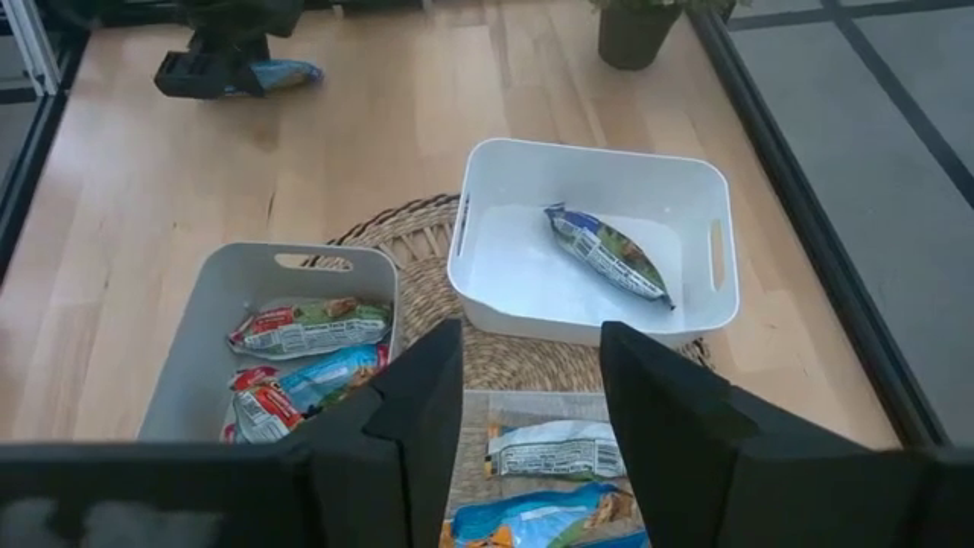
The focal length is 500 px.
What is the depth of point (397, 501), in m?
0.06
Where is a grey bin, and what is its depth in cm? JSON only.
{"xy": [206, 329], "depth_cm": 34.5}
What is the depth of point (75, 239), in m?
0.45
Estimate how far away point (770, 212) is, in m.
0.47
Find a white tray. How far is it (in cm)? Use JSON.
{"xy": [502, 174], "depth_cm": 41.9}
